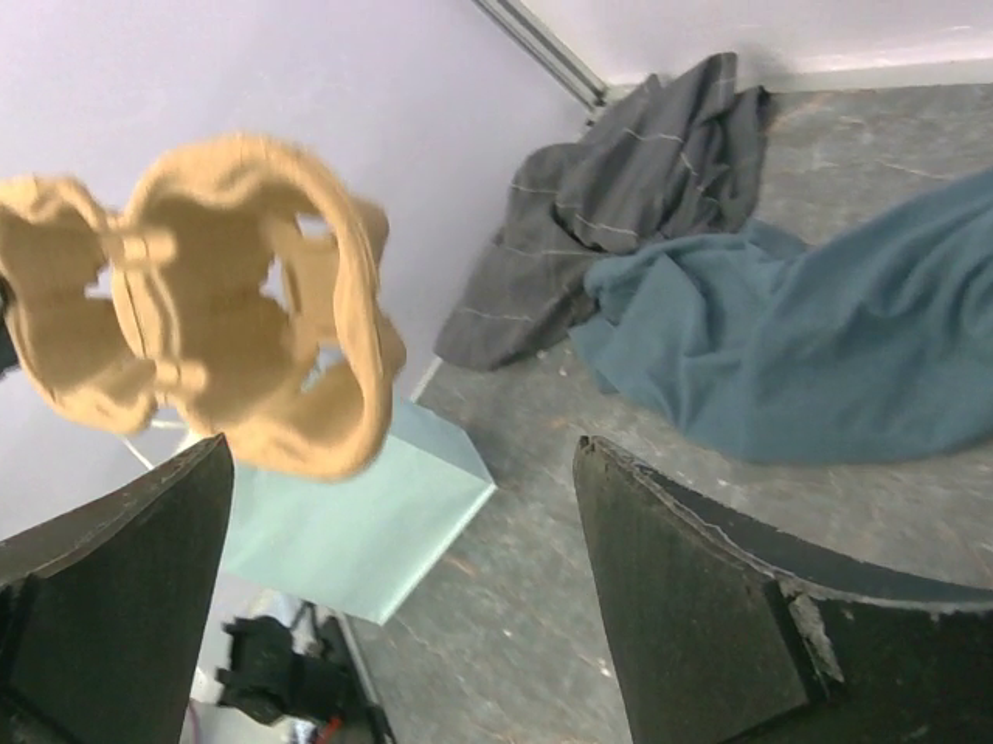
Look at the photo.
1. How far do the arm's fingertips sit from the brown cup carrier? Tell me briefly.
The brown cup carrier is located 11.5 cm from the end effector's fingertips.
